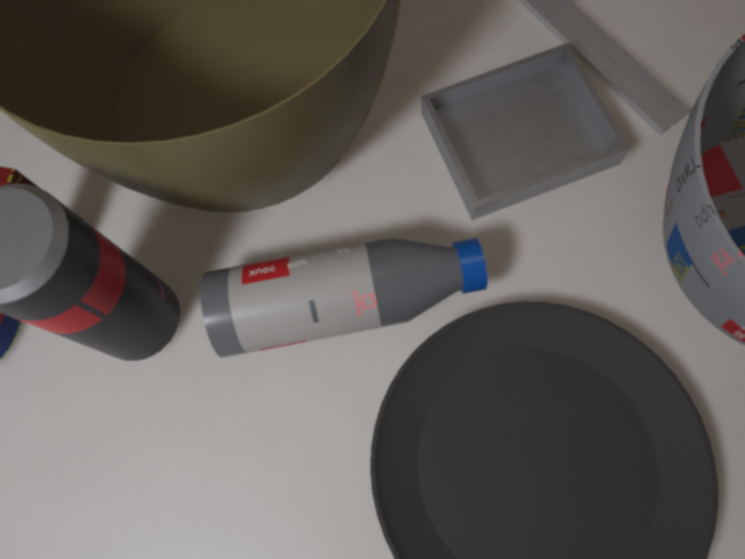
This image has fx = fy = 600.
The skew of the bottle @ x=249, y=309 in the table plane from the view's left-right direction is 10 degrees.
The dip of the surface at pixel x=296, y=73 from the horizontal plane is 0 degrees.
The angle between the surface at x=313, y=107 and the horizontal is 87 degrees.
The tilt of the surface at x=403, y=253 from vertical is 62 degrees.
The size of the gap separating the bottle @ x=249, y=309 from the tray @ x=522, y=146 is 2 cm.
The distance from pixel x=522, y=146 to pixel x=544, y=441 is 18 cm.
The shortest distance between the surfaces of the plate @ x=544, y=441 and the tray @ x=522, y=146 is 6 cm.
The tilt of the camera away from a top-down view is 18 degrees.
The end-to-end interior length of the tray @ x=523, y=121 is 9 cm.
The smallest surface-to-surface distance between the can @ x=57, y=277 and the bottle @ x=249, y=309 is 3 cm.
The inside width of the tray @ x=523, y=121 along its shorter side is 8 cm.
